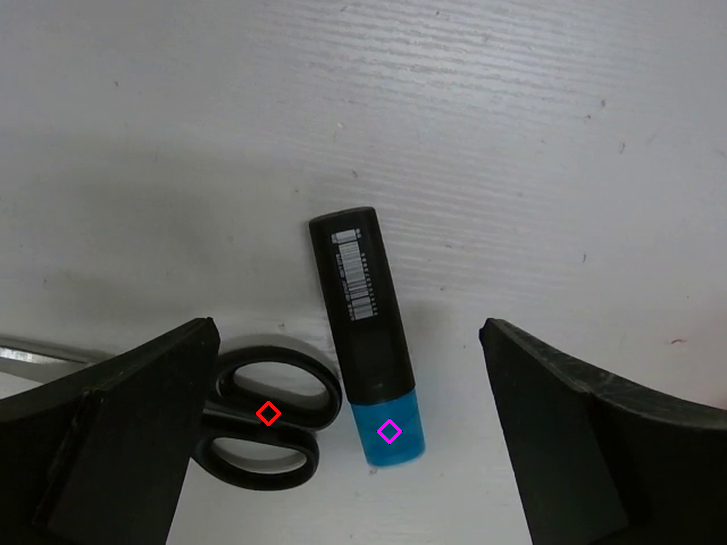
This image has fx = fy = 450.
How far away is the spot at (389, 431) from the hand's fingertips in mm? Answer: 51
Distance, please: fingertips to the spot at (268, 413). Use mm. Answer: 56
